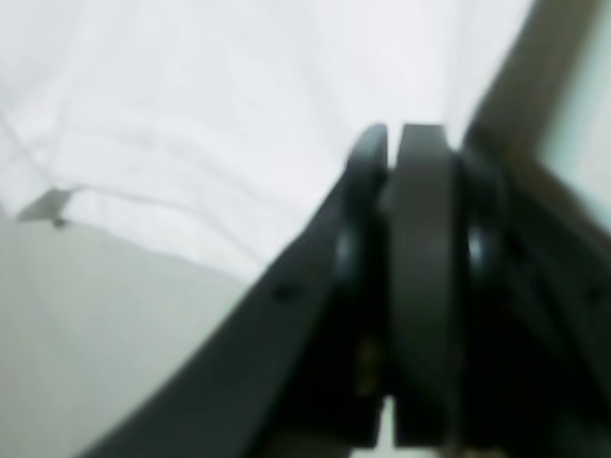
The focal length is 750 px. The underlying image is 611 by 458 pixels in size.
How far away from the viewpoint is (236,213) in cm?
16.1

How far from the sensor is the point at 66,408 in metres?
0.230

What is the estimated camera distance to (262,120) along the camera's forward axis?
0.502ft

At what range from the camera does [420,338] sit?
88 mm

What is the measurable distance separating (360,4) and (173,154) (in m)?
0.060

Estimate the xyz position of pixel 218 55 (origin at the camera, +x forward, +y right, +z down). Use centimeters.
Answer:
(15.9, -1.7, -3.6)

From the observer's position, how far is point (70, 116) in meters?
0.197

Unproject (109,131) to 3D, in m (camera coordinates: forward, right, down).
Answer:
(0.187, -0.044, -0.023)

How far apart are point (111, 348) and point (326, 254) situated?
13.2cm

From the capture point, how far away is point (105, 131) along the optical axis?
0.616ft

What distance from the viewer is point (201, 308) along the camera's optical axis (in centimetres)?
17.6

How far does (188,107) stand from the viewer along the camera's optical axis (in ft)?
0.549

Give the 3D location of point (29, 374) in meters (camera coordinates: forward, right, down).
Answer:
(0.243, -0.081, 0.044)

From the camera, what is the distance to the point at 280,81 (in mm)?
148
